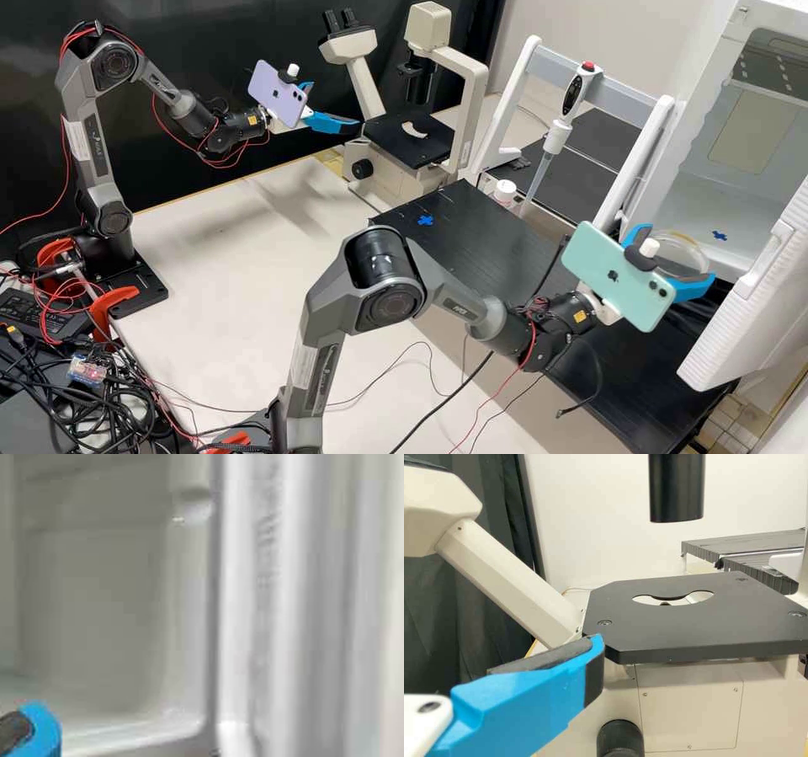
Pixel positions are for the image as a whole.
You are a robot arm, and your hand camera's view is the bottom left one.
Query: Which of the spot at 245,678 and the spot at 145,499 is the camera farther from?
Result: The spot at 145,499.
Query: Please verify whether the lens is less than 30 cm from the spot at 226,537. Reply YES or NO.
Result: NO.
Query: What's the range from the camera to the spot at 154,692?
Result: 43.9 cm.
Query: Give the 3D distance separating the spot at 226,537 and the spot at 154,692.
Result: 11.2 cm.
